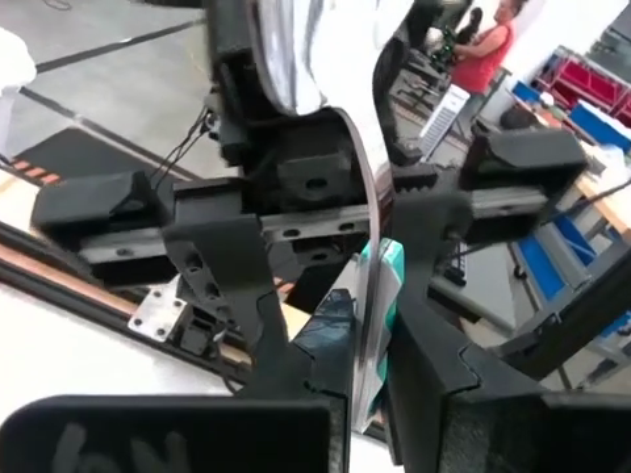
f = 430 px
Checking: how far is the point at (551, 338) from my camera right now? 462 millimeters
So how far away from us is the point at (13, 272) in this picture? 515 millimeters
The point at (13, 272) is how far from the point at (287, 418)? 601 millimeters
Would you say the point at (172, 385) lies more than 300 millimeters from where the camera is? Yes
